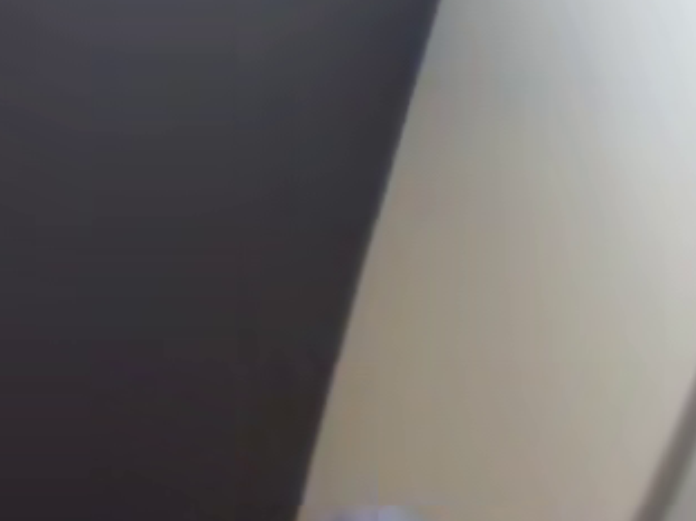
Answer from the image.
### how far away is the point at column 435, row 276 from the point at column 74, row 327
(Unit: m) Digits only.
0.452

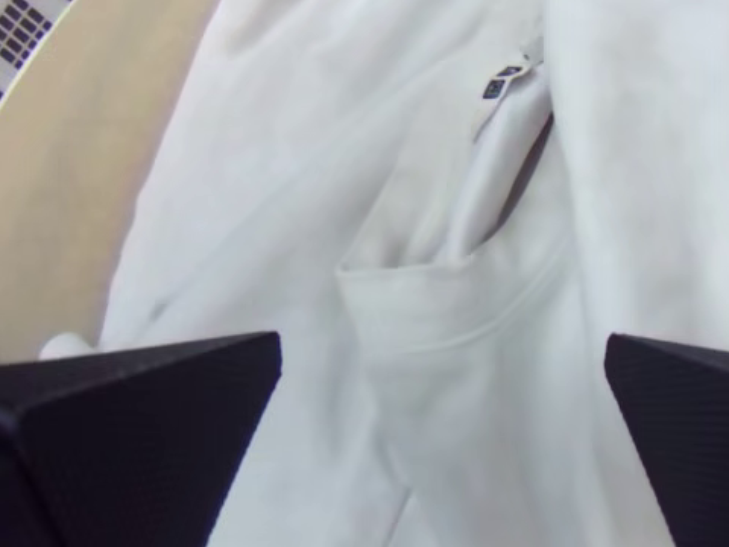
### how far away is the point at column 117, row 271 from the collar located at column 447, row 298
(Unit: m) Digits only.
0.189

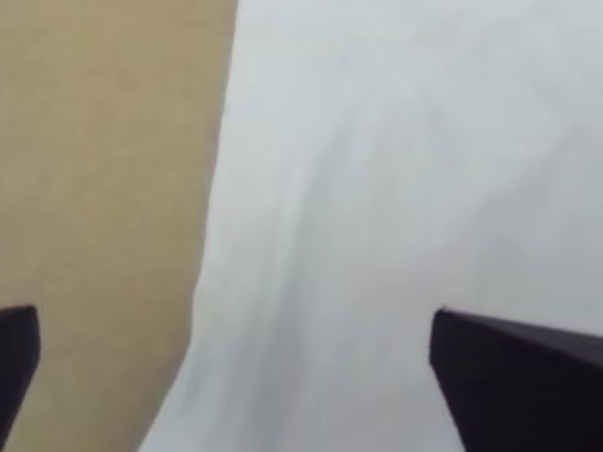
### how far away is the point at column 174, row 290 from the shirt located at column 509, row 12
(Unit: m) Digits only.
0.143

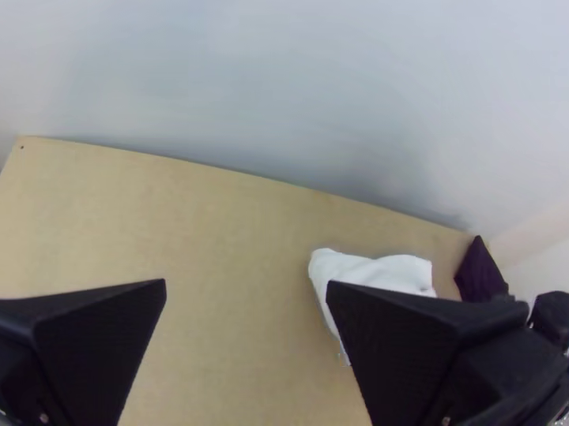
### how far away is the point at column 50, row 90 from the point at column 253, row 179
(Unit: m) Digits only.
0.369

